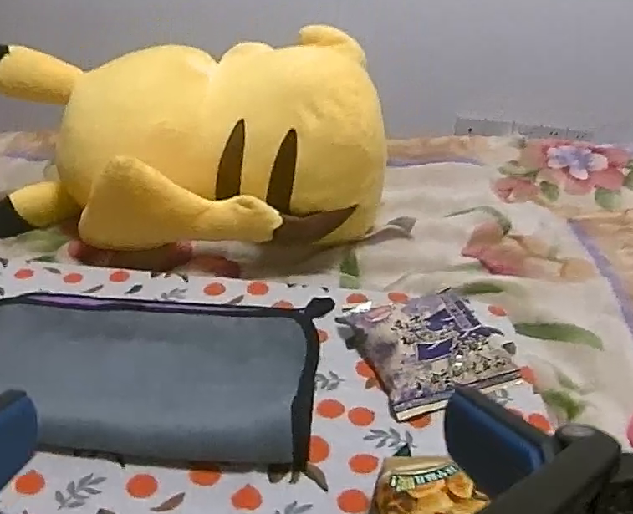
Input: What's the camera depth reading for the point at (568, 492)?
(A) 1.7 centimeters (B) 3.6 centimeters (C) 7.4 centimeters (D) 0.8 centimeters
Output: (C)
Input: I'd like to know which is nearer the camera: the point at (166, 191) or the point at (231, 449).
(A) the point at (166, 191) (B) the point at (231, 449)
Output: (B)
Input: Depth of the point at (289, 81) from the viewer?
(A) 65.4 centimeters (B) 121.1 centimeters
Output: (A)
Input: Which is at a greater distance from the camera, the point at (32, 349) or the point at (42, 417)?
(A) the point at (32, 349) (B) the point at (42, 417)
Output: (A)
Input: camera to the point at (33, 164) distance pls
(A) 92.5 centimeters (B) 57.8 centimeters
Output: (A)
